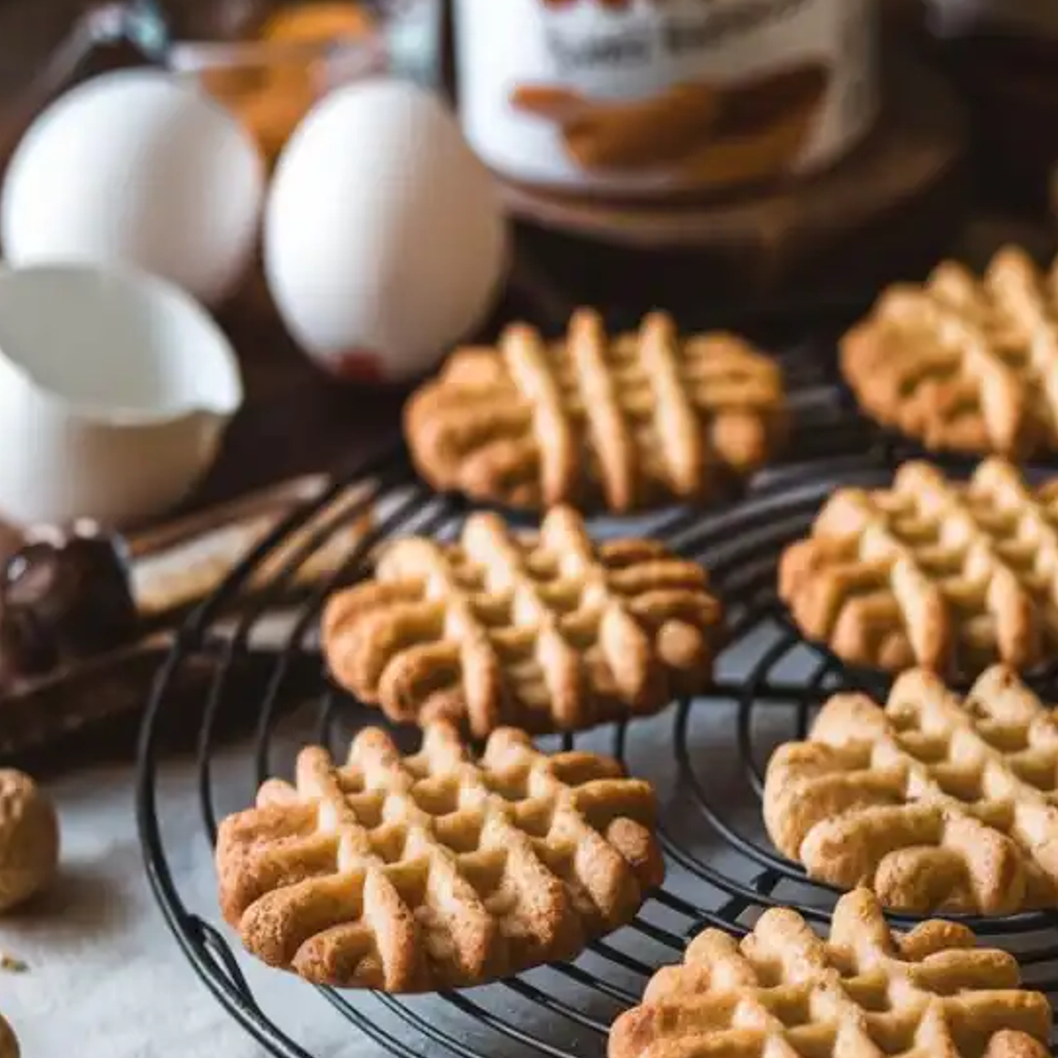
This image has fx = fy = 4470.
Judging by eye, the golden brown cookie at (436, 861) is 64.7 centimetres from the camera.
Measured from the camera, the small glass bowl in background is 90.8 centimetres away.
From where the picture was taken, the surface at (996, 758) is about 67.4 centimetres away.
The depth of the white egg at (381, 233) is 78.8 centimetres.
The z-distance from the camera to the surface at (504, 608) is 71.7 centimetres.
Depth-wise, of the surface at (410, 711) and the surface at (854, 244), the nearer is the surface at (410, 711).
Measured point to point, the golden brown cookie at (436, 861) and the white egg at (381, 233) are 17.6 centimetres apart.
